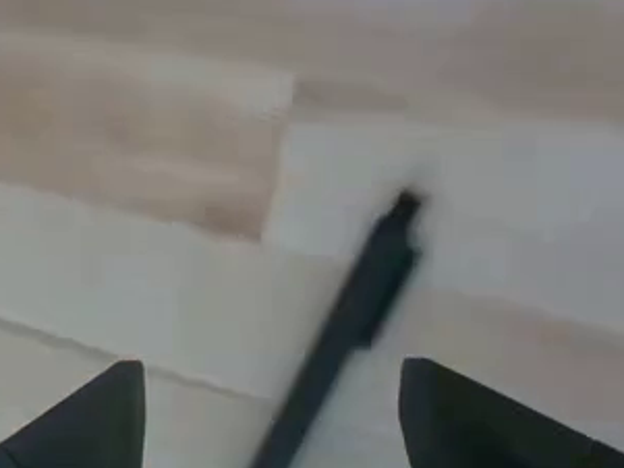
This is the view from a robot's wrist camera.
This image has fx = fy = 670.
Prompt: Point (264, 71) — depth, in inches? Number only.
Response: 6.8

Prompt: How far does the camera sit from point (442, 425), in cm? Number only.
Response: 9.2

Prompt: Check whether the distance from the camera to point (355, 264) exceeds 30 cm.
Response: no

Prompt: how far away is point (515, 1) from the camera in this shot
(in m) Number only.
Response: 0.158

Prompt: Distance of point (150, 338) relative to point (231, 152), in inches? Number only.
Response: 2.3

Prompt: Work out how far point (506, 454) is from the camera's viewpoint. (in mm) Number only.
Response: 77

